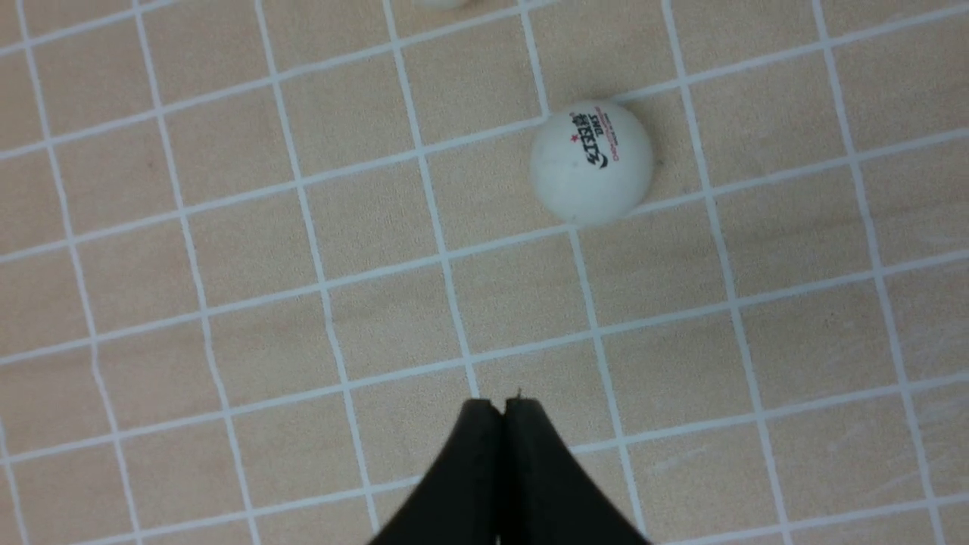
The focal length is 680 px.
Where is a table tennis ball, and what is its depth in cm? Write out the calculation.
Position in the image: (590, 146)
Edges: (591, 101), (591, 225)
Size in the image = 225 − 101 = 124 px
Physical size ≈ 3.8 cm
Depth = focal length × physical size / size in the image = 680 × 3.8 / 124 = 20.8 cm
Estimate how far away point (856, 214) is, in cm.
23.1
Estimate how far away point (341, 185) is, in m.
0.253
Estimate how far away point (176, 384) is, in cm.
26.3
